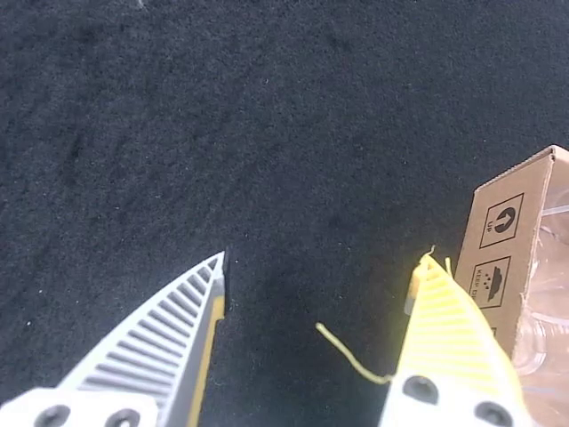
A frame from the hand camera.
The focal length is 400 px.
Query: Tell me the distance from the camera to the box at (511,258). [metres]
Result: around 0.172 metres
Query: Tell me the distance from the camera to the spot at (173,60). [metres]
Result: around 0.213 metres
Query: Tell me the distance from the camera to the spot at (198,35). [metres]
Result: around 0.222 metres
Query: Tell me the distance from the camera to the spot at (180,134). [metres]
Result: around 0.200 metres
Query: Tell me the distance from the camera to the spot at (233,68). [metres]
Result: around 0.219 metres
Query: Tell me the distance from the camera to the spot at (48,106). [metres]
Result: around 0.193 metres
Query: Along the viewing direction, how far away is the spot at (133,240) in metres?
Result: around 0.180 metres
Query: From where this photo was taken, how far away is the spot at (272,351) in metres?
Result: around 0.175 metres
